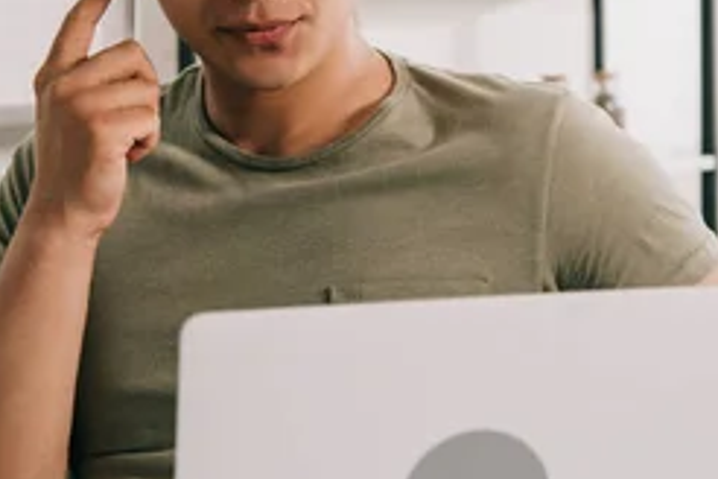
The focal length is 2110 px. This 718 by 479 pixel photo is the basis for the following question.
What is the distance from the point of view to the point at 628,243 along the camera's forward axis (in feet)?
5.39

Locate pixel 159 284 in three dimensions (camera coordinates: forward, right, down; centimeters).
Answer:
(159, -15, 3)

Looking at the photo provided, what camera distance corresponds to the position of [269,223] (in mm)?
1600

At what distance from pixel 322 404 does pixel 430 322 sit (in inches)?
2.5

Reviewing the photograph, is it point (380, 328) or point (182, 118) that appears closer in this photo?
point (380, 328)

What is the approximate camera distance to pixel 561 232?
1637 mm

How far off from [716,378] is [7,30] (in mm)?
2276

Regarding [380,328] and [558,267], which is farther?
[558,267]

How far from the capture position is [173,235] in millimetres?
1604

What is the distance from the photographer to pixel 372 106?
1666mm

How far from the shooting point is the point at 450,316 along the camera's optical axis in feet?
3.33

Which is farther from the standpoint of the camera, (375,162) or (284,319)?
(375,162)

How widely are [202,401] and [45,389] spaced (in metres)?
0.50

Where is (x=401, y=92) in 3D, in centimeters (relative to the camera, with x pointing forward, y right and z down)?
(167, 3, -12)

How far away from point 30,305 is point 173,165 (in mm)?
224

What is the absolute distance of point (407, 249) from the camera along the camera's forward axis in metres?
1.60

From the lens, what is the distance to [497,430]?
1.04 meters

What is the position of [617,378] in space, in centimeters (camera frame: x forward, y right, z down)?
(105, 13, 7)

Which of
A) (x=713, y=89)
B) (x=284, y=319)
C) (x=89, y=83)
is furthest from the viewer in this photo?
(x=713, y=89)

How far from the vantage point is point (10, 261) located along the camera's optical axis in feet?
4.81

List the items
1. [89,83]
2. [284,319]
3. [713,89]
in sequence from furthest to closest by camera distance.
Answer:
[713,89], [89,83], [284,319]

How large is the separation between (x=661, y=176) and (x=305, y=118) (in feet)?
0.96

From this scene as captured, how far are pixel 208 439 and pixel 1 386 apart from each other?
1.61 feet
